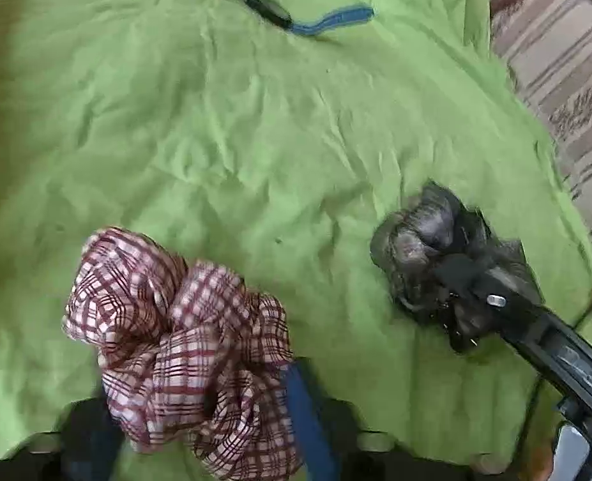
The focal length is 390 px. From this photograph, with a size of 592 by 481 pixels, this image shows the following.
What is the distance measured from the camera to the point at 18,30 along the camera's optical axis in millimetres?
166

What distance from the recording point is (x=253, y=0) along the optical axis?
1.014 feet

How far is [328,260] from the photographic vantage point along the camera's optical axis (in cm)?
19.9

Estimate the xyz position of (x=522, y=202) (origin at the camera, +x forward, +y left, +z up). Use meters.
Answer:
(0.395, -0.261, 0.045)

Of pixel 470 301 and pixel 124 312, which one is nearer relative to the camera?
pixel 124 312

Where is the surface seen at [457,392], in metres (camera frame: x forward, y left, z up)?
(0.199, -0.095, -0.082)

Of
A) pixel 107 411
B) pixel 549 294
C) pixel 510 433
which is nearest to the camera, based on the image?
pixel 107 411

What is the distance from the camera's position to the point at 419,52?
44.5 cm

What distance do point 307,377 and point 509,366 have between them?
21.0 cm

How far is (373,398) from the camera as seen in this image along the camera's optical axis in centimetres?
16.6

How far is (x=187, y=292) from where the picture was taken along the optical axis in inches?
4.17

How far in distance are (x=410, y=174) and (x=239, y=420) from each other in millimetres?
241

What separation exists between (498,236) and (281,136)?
219 mm

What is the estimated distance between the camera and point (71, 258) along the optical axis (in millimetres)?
129

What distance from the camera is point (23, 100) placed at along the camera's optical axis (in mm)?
148

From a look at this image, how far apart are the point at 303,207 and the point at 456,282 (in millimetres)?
88

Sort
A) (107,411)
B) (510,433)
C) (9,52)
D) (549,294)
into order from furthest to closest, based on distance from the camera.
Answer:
1. (549,294)
2. (510,433)
3. (9,52)
4. (107,411)

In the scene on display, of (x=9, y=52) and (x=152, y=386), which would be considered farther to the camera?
(x=9, y=52)

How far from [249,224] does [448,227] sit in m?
0.102

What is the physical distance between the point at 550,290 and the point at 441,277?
0.849 ft

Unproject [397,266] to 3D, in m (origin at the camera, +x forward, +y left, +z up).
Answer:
(0.192, -0.051, -0.012)

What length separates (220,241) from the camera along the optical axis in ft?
0.559

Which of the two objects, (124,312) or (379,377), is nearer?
(124,312)
